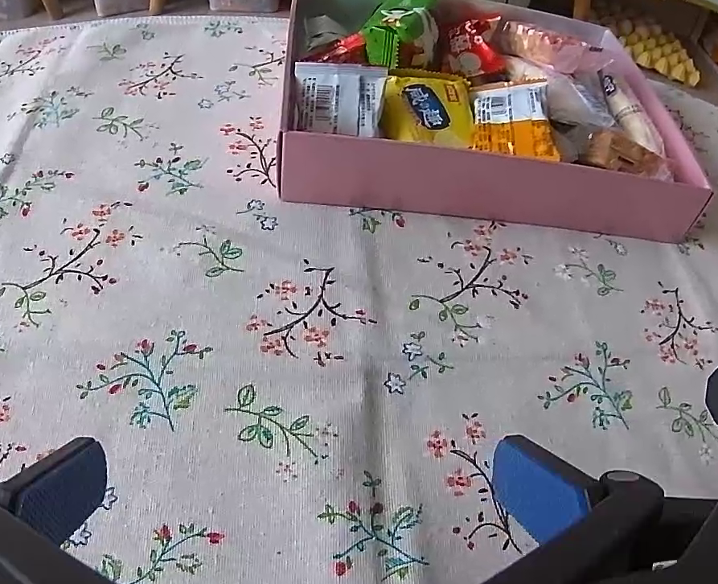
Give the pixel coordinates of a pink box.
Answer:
(489, 191)

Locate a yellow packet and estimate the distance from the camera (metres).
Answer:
(425, 108), 0.325 metres

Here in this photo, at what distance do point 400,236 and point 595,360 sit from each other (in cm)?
11.6

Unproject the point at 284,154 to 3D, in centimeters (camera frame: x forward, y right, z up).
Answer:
(28.1, -3.5, 6.6)

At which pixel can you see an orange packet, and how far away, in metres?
(513,120), 0.315 metres

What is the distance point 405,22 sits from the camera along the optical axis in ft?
1.110

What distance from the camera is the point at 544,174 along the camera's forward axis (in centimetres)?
29.4

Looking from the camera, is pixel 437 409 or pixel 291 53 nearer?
pixel 437 409

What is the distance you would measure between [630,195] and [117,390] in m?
0.277

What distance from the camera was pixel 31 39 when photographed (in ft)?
1.285

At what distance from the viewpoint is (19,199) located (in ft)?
0.940

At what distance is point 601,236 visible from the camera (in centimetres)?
33.0

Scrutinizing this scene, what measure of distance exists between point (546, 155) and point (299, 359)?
0.168m

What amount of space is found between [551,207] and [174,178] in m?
0.205

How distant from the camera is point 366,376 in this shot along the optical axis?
250mm

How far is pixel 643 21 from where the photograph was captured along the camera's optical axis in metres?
1.230

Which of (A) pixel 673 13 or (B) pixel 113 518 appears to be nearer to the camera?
(B) pixel 113 518

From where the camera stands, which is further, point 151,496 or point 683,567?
point 151,496

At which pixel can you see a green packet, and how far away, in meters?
(401, 26), 0.336 meters

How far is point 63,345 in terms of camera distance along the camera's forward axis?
239mm

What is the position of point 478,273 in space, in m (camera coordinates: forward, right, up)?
(0.298, 0.060, 0.009)
